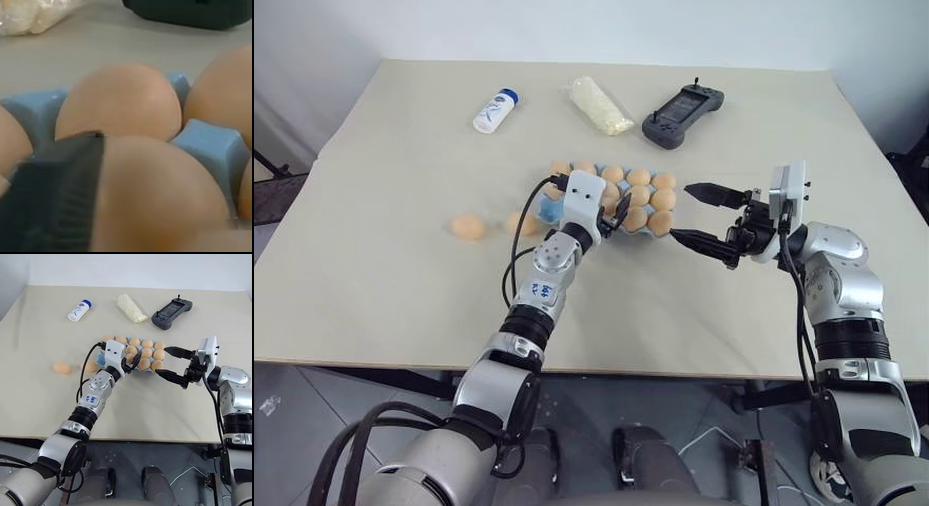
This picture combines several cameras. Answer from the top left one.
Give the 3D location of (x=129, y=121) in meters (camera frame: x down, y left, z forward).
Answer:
(-0.001, -0.001, 0.155)

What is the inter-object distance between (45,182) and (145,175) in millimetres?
46

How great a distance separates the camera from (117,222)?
0.380ft

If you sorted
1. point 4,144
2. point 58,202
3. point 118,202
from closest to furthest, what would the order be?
point 58,202
point 118,202
point 4,144

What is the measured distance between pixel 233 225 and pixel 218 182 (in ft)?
0.052

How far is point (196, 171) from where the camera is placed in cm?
12.8

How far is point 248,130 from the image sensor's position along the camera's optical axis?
0.160 meters

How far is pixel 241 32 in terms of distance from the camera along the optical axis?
320 millimetres

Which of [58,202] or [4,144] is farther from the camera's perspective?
[4,144]

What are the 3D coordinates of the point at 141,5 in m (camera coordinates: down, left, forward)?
(-0.080, -0.011, 0.333)

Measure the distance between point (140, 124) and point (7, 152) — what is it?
1.61 inches

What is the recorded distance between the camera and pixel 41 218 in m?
0.069

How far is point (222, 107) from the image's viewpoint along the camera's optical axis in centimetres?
16.8

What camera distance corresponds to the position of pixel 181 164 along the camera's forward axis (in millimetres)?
126

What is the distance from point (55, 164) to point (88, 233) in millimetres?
19

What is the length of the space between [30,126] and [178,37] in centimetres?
16.6

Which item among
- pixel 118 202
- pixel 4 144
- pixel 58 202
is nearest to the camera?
pixel 58 202

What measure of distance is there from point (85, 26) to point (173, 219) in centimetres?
23.8

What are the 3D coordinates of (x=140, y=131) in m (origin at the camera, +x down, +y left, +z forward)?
(0.002, -0.005, 0.154)

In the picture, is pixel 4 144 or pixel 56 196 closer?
pixel 56 196

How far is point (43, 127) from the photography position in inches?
6.87

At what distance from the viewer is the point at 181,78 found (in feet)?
0.617

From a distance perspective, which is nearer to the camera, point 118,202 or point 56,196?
point 56,196
